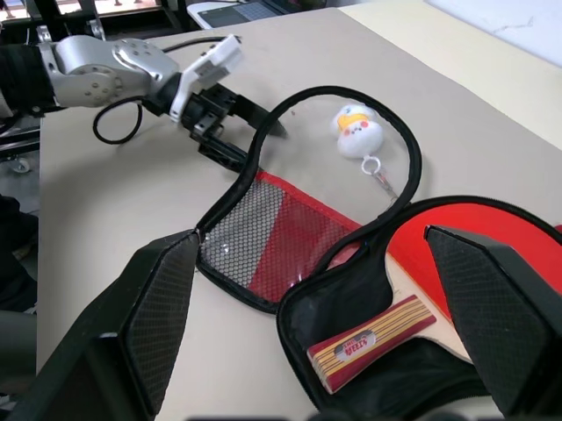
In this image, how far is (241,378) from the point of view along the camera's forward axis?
251mm

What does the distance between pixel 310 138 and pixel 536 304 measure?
0.372 metres

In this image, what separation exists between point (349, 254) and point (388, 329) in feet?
0.235

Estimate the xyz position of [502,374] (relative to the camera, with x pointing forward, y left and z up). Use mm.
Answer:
(71, -46, -34)

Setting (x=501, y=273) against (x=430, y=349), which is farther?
(x=430, y=349)

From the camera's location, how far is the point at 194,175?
38.2cm

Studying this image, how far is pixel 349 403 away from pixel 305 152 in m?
0.263

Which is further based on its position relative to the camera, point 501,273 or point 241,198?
point 241,198

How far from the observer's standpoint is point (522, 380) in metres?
0.065

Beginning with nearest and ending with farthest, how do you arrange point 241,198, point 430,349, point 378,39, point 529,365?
point 529,365
point 430,349
point 241,198
point 378,39

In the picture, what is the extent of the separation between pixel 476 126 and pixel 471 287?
43.4cm

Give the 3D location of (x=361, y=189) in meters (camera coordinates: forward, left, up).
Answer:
(0.368, -0.090, 0.022)

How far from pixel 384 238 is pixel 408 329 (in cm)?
8.6

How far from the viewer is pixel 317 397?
0.764 ft

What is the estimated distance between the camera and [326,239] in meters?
0.315

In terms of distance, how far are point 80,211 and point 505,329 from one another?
0.375 metres

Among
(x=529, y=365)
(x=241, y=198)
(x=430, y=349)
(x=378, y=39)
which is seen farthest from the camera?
(x=378, y=39)

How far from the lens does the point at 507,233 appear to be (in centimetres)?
31.7

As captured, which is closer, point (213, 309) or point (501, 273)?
point (501, 273)

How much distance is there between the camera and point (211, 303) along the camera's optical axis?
288 mm

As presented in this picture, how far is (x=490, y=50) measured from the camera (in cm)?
58.9

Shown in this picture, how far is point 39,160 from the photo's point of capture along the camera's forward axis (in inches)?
15.72

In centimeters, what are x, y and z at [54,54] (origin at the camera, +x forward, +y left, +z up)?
(30.8, 20.0, 14.1)
